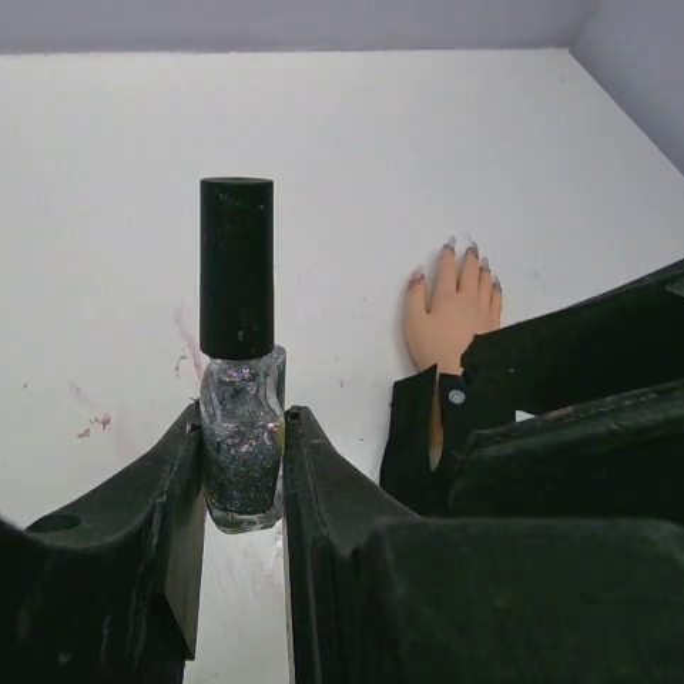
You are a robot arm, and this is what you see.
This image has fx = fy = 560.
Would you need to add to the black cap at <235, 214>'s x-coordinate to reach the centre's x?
Yes
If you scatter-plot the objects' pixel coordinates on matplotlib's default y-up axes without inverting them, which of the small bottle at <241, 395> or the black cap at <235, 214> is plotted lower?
The black cap
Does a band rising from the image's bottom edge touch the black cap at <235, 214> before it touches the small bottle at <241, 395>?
No
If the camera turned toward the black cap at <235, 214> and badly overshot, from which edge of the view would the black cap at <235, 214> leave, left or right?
Right
